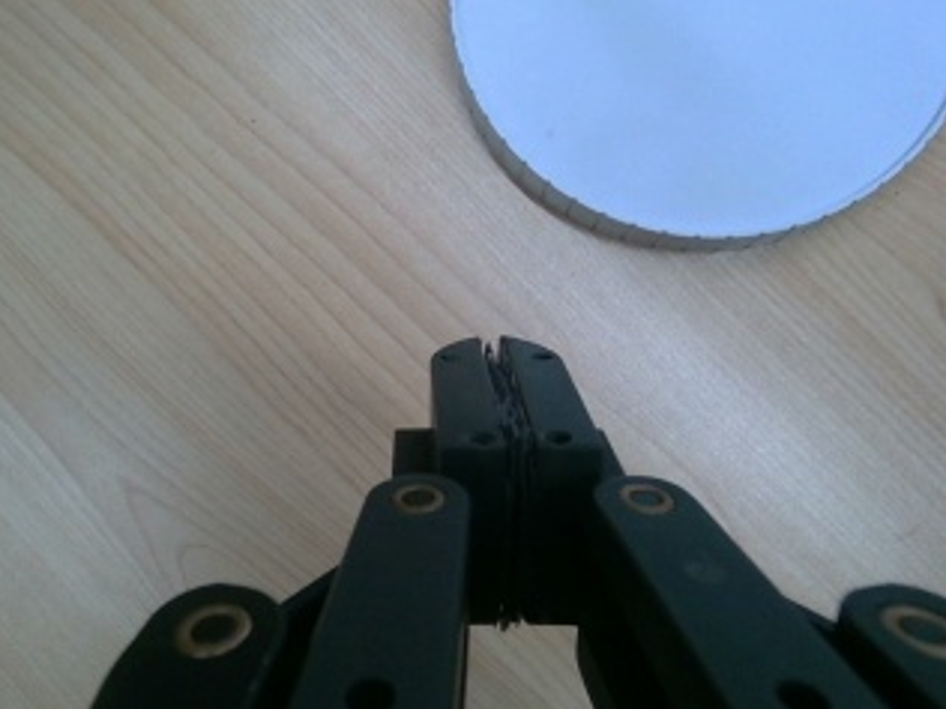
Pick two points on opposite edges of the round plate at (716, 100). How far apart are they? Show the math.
True span ~ 14.5 cm
Edge pixels: (477, 122), (944, 122)
Span in pixels = 944 - 477 = 467 px
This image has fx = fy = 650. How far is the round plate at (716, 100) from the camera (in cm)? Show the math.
Depth = focal length * true span / span in pixels = 650 * 14.5 / 467 = 20.2 cm
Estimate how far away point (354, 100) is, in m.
0.230
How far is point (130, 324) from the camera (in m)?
0.230
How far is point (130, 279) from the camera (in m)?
0.231
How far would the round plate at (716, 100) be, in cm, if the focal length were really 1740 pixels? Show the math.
Depth = focal length * true span / span in pixels = 1740 * 14.5 / 467 = 54.0 cm
